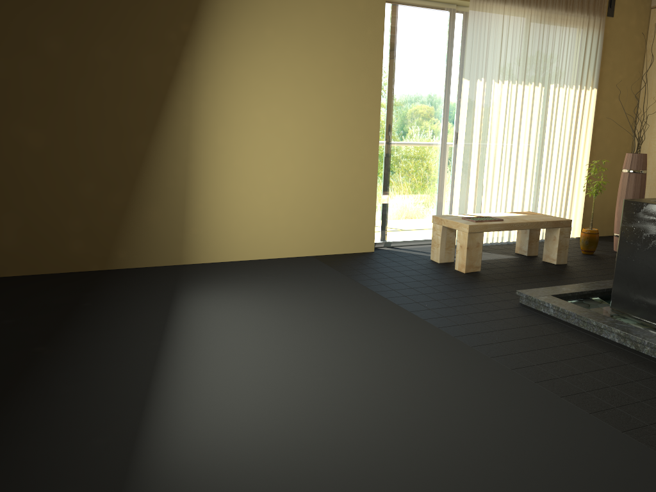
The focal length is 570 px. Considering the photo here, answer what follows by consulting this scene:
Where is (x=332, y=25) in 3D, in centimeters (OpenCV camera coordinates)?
(4, -178, 476)

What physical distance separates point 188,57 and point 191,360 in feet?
8.44

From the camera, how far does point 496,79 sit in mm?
5481

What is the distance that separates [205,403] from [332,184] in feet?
9.78

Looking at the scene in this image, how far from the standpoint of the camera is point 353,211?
17.0 ft

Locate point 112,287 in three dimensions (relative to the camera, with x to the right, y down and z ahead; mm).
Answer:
(-1496, 347, 3941)

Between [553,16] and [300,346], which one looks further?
[553,16]

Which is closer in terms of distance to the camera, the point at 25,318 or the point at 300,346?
the point at 300,346

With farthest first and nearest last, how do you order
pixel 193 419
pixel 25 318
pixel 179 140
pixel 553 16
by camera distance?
pixel 553 16 → pixel 179 140 → pixel 25 318 → pixel 193 419

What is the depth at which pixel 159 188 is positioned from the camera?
444 centimetres

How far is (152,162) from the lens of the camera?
438 centimetres

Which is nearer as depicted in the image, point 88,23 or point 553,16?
point 88,23

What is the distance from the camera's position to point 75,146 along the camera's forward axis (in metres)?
4.15

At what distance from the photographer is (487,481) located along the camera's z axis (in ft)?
6.15

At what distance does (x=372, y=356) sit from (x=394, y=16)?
11.4 feet

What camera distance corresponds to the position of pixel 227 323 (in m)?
3.29

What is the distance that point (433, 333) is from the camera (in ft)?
10.6

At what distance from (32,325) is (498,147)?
4.37 meters

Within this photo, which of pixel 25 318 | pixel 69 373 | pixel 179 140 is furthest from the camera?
pixel 179 140

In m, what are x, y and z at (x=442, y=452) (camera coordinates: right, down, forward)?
(0.41, 0.77, 2.04)

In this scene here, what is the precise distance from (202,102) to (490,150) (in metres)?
2.85

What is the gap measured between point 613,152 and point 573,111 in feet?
2.72

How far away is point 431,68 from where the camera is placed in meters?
5.42
